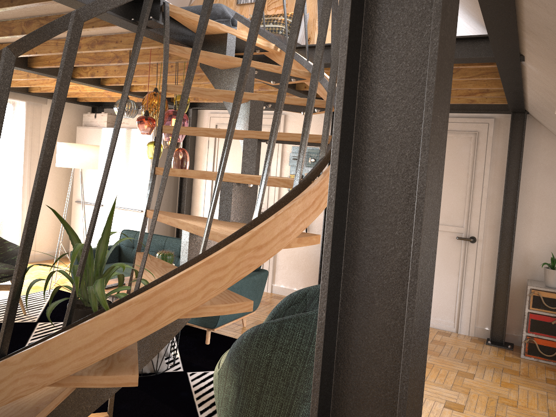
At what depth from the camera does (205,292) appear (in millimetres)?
1657

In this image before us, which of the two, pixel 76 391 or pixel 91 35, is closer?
pixel 76 391

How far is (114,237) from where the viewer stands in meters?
6.76

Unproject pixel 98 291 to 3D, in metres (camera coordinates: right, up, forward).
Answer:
(-0.60, -0.34, 1.60)

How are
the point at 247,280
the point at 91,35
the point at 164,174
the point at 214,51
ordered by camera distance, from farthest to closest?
1. the point at 247,280
2. the point at 91,35
3. the point at 214,51
4. the point at 164,174

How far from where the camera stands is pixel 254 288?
4598 millimetres

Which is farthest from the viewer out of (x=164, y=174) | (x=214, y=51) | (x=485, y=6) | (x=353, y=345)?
(x=214, y=51)

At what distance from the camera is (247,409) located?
251 centimetres

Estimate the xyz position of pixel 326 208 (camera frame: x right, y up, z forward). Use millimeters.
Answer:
(577, -249, 5775)

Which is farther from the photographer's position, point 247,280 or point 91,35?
point 247,280

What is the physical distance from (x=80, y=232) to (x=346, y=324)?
7.04 meters

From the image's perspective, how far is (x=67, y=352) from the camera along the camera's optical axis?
1540mm

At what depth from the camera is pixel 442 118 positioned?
70cm

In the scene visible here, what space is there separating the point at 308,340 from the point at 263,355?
9.5 inches

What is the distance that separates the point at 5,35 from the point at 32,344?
2.60m

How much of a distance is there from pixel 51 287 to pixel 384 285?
229 inches

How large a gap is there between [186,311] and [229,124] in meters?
0.68

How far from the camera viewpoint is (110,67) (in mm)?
4703

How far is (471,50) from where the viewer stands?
2949 millimetres

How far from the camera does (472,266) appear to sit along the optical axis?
200 inches

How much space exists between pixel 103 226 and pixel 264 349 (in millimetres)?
5066

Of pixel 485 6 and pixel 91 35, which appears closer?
pixel 485 6

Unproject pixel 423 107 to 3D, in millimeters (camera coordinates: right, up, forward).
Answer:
(209, 116, 691)
